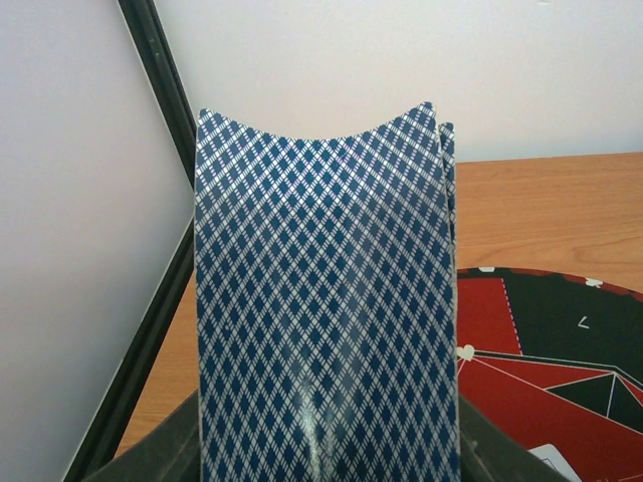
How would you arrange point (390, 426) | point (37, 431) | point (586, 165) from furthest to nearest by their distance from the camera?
point (586, 165)
point (37, 431)
point (390, 426)

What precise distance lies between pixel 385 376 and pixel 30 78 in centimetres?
39.9

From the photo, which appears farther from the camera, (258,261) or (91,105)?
(91,105)

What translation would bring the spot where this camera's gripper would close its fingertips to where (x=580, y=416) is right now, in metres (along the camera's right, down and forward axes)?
(0.191, 0.093, 0.191)

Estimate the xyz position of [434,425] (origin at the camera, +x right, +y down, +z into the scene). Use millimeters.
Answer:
(19, 30, 63)

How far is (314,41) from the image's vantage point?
1.594ft

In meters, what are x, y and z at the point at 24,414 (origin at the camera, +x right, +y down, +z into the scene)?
(-0.237, 0.139, 0.314)

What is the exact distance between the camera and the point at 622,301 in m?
0.355

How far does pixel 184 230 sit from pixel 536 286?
1.554 feet

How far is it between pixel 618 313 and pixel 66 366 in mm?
503

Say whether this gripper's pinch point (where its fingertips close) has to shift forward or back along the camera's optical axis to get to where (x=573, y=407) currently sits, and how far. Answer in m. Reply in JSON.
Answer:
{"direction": "forward", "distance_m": 0.196}

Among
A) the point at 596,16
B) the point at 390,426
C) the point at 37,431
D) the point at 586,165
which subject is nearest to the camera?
the point at 390,426

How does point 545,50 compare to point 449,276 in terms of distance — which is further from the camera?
point 545,50

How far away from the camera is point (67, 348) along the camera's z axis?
361mm

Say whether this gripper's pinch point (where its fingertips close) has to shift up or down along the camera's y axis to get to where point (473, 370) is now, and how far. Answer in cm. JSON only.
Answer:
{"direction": "down", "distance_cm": 7.1}

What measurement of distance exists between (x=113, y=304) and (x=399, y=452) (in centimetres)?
43.5

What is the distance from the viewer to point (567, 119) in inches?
20.88

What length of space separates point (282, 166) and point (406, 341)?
4.0 cm

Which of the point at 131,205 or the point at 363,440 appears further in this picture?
the point at 131,205

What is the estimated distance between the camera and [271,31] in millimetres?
482

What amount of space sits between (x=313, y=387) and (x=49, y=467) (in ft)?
1.282

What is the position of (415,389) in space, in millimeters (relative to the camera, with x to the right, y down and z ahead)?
(16, 25, 66)

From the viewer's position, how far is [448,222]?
0.072 meters

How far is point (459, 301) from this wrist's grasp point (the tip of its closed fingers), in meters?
0.314

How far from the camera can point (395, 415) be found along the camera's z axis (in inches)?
2.58

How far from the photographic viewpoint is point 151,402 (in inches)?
13.34

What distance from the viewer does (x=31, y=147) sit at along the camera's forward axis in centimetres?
32.8
